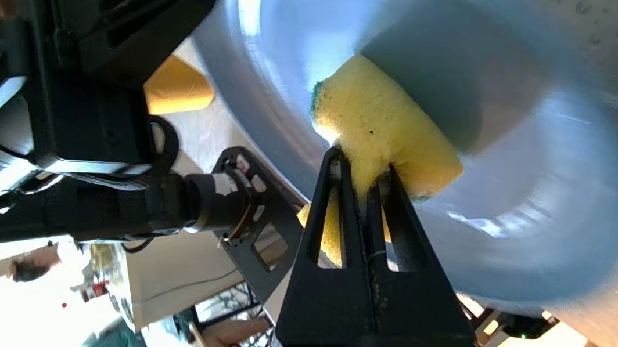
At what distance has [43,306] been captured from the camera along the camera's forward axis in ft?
11.687

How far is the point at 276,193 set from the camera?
21.95 inches

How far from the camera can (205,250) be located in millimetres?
1910

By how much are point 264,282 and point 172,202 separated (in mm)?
176

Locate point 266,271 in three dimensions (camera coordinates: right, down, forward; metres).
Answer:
(-0.062, 0.145, 0.551)

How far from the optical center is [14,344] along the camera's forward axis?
11.456ft

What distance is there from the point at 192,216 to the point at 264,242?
4.42 inches

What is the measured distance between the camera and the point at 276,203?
1.823 ft

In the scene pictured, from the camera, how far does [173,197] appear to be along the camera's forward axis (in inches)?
19.37

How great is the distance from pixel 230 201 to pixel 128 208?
0.454ft

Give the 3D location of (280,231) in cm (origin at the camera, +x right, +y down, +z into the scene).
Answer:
(-4.2, 8.4, 54.3)

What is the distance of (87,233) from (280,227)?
0.239 metres

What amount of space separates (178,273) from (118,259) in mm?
271

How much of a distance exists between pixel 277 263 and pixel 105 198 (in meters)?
0.237

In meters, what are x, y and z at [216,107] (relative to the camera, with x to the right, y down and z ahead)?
(-0.591, -0.422, 2.421)

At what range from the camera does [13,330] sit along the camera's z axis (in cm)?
345.6

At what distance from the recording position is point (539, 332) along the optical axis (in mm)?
921

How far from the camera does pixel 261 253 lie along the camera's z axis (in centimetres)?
56.3
